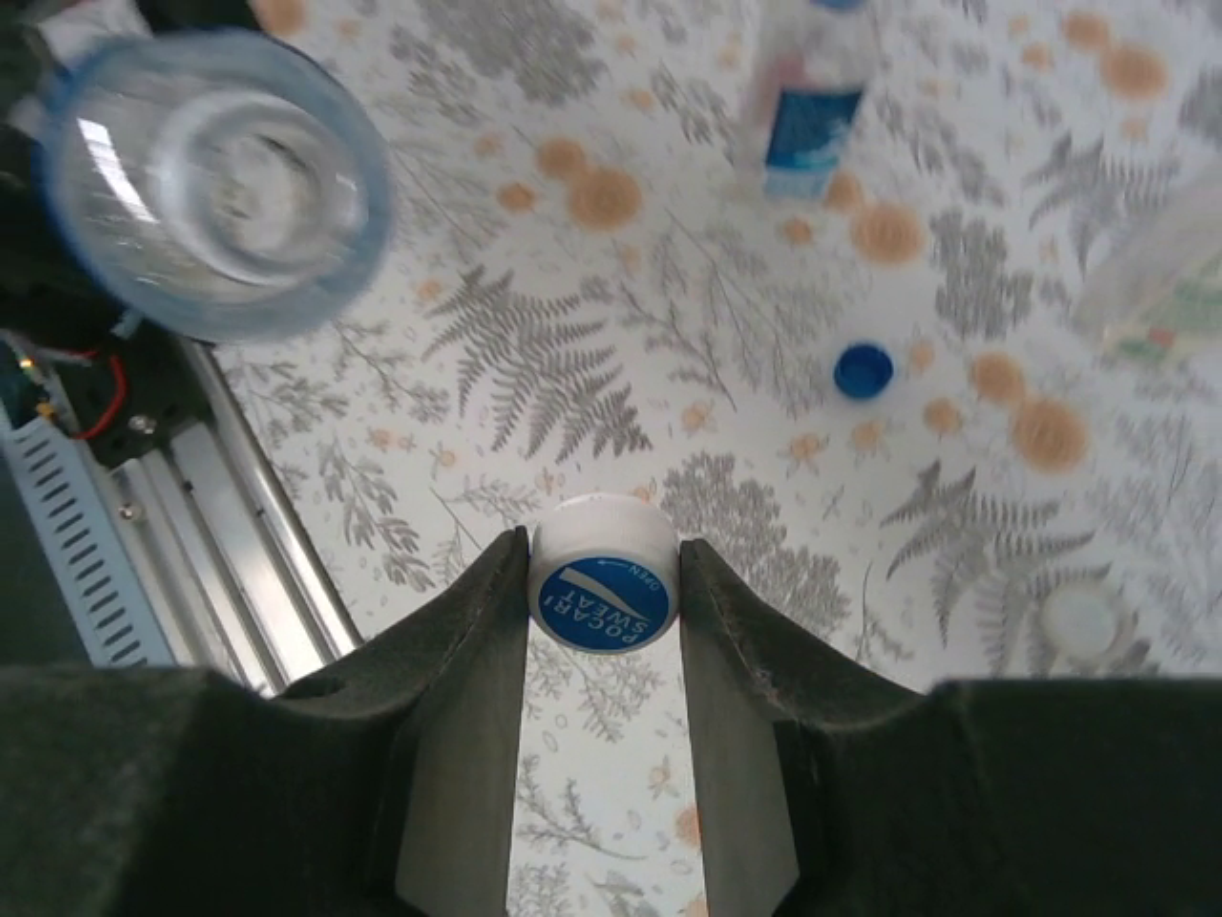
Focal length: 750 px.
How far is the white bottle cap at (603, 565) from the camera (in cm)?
14.3
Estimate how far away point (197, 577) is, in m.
0.420
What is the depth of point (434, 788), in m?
0.070
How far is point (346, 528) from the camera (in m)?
0.421
